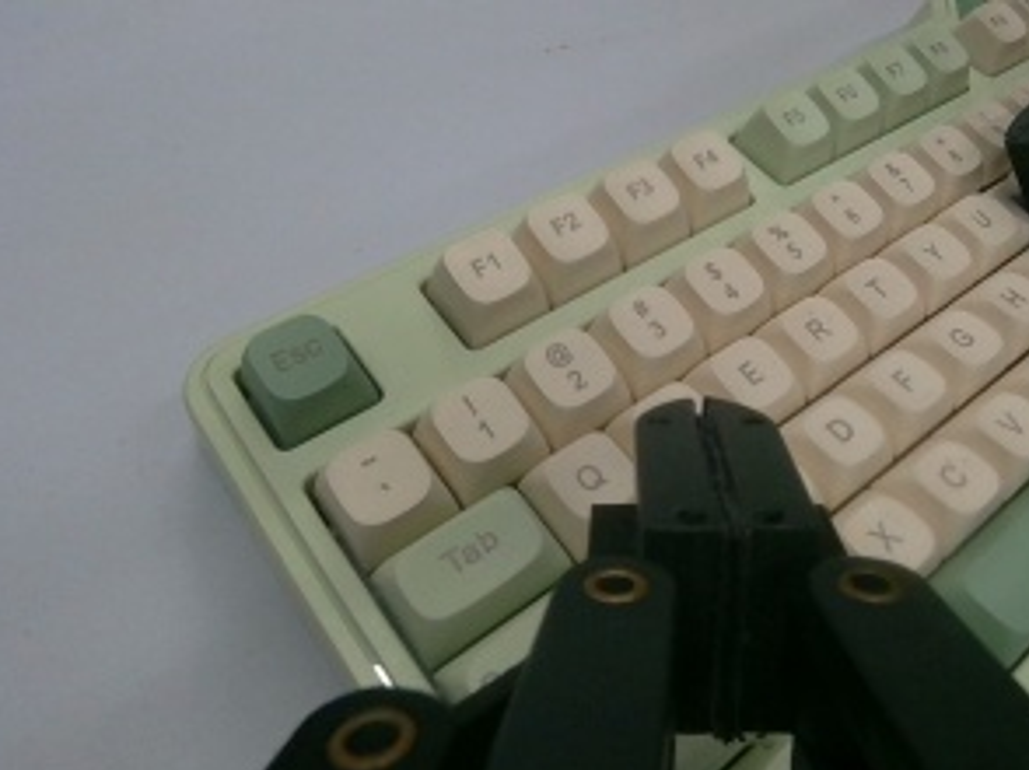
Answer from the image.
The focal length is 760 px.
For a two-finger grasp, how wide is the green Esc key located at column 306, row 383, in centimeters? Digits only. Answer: 1.7
